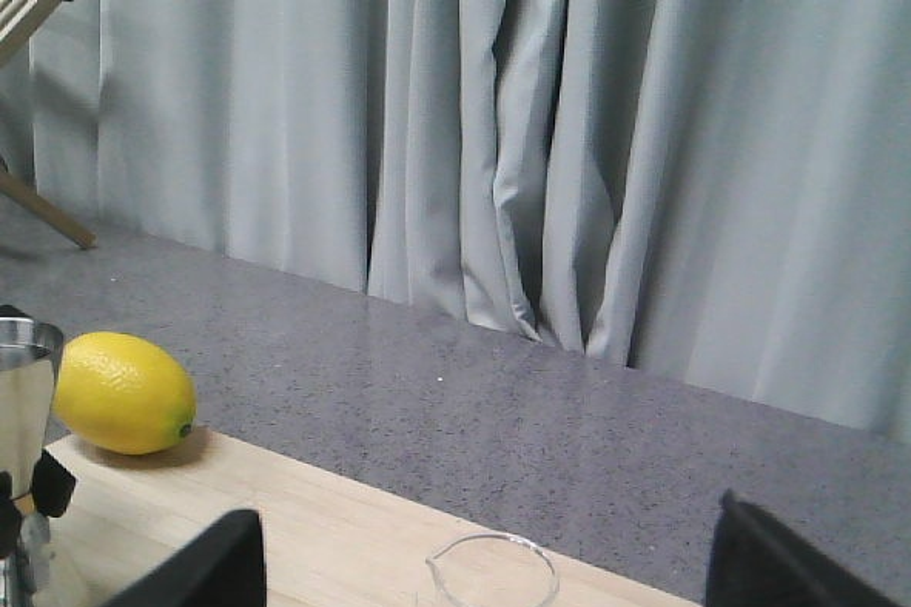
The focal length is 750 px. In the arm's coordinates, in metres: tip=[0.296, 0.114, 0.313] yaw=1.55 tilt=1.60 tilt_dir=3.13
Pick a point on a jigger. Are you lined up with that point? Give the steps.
Jigger: pixel (42, 589)
Where the gripper would land if it went straight down: below the picture
Offset right in the picture ≈ -0.167 m
Offset up in the picture ≈ 0.150 m
Picture right, in the arm's axes = (cos(yaw), sin(yaw)) = (cos(1.55), sin(1.55)) = (0.021, 1.000)
Picture up, in the arm's axes = (-sin(yaw), cos(yaw)) = (-1.000, 0.021)
Move = offset right × picture right + offset up × picture up = -0.167 × (0.021, 1.000) + 0.150 × (-1.000, 0.021) = (-0.154, -0.164) m
New position = tip + move = (0.296, 0.114) + (-0.154, -0.164) = (0.142, -0.050) m
Length of the move = √((-0.154)² + (-0.164)²) = 0.225 m
Lined up (within 0.02 m)? 0.225 ≥ 0.02, so no
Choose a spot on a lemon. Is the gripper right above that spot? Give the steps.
Lemon: pixel (125, 396)
Where the gripper would land if it went straight down: below the picture
Offset right in the picture ≈ -0.191 m
Offset up in the picture ≈ 0.276 m
Picture right, in the arm's axes = (cos(yaw), sin(yaw)) = (cos(1.55), sin(1.55)) = (0.021, 1.000)
Picture up, in the arm's axes = (-sin(yaw), cos(yaw)) = (-1.000, 0.021)
Move = offset right × picture right + offset up × picture up = -0.191 × (0.021, 1.000) + 0.276 × (-1.000, 0.021) = (-0.280, -0.185) m
New position = tip + move = (0.296, 0.114) + (-0.280, -0.185) = (0.016, -0.071) m
Length of the move = √((-0.280)² + (-0.185)²) = 0.336 m
Lined up (within 0.02 m)? 0.336 ≥ 0.02, so no
